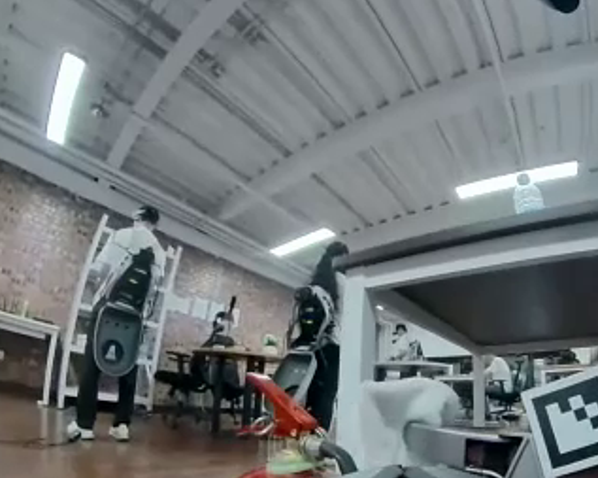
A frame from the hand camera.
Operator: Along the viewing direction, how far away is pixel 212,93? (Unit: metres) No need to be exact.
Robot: Pixel 212,93 sits about 2.92 m away.
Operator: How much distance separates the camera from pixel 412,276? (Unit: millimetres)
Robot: 478 mm.
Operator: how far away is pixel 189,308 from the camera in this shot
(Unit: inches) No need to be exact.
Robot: 162 in, roughly.
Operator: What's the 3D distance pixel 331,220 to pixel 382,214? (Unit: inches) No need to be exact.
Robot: Looks like 31 in.
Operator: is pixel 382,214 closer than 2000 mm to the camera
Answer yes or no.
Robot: No
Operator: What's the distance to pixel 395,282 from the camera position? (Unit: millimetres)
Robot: Around 500 mm.
